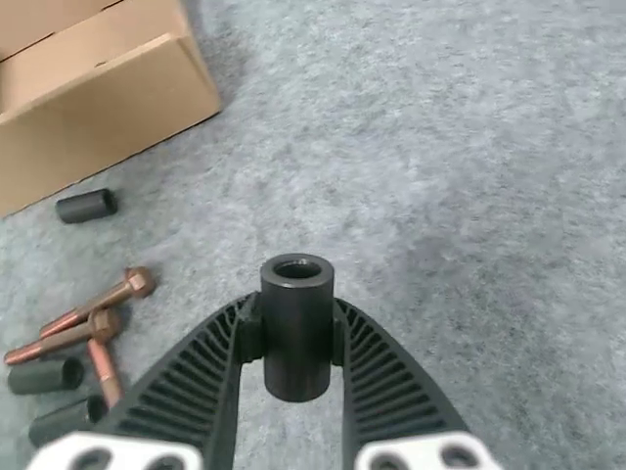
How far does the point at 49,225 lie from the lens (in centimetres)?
30.8

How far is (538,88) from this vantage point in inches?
10.68

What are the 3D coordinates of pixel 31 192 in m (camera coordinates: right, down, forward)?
(-0.191, -0.026, 0.309)

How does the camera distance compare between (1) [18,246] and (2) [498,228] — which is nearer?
(2) [498,228]

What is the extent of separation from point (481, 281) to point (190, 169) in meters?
0.20

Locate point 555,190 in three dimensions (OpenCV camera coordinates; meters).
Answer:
(0.133, -0.021, 0.241)

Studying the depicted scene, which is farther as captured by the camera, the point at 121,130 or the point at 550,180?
the point at 121,130

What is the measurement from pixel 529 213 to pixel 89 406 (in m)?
0.25

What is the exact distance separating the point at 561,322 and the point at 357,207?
0.12 metres

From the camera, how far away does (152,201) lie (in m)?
0.30

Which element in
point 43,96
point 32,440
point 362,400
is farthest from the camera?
point 43,96

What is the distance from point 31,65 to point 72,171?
157mm

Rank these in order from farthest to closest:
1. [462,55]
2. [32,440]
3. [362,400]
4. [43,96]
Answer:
1. [462,55]
2. [43,96]
3. [32,440]
4. [362,400]

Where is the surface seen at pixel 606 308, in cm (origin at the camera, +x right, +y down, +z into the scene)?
(14.1, 3.7, 21.0)

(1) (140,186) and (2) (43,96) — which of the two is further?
(1) (140,186)

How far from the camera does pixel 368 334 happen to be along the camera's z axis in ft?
0.38

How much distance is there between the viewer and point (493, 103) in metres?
0.27

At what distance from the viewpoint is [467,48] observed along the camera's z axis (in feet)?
0.98

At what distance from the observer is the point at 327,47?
0.33 metres

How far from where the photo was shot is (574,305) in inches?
8.42

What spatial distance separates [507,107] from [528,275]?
10.7 cm

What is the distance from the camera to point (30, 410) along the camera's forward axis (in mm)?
252

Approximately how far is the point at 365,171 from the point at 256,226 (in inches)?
2.93
